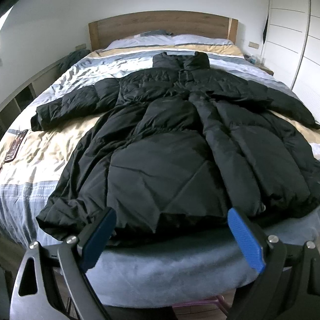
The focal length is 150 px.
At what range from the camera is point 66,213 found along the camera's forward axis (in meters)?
0.179

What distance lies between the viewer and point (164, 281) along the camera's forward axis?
6.13 inches

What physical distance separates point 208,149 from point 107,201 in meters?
0.161

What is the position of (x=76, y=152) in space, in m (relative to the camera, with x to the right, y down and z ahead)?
(-0.173, -0.018, 0.282)

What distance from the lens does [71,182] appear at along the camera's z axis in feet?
0.785

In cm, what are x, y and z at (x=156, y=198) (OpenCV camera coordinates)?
(-0.4, 4.4, 16.9)

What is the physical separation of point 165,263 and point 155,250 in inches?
0.89

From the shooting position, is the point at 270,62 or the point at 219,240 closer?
the point at 219,240

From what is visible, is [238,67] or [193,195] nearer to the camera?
[193,195]

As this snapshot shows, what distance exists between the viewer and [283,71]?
1.152 m

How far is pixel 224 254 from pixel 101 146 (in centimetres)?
27.6

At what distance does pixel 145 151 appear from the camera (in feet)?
0.747

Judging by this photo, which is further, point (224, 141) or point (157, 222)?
point (224, 141)

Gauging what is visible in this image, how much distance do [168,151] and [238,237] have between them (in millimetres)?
156

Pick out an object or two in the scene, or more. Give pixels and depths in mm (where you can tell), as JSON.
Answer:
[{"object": "bed", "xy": [149, 275], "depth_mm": 160}, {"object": "dark booklet", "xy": [15, 145]}, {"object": "long black puffer coat", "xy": [174, 137], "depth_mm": 240}, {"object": "wooden headboard", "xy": [162, 27]}]

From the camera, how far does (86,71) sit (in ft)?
2.819

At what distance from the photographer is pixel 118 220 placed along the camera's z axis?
0.533 ft

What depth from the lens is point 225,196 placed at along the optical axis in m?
0.167
